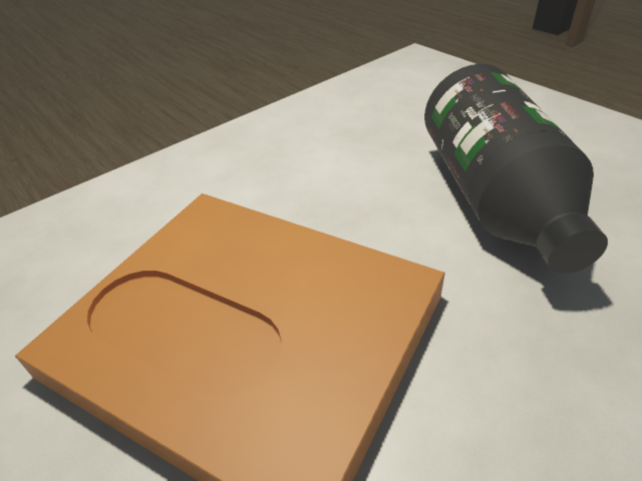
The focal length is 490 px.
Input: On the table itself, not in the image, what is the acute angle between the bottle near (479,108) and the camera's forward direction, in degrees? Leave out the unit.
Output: 5
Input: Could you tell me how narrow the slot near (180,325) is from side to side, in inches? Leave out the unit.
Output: 1.9
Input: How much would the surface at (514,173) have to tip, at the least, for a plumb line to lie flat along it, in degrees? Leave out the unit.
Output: 39
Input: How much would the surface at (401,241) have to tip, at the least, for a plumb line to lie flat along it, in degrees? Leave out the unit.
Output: 90
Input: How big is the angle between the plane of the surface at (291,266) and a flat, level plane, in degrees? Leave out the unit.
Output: 0
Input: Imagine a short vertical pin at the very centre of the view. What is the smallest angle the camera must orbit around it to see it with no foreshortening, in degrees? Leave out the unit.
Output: 43
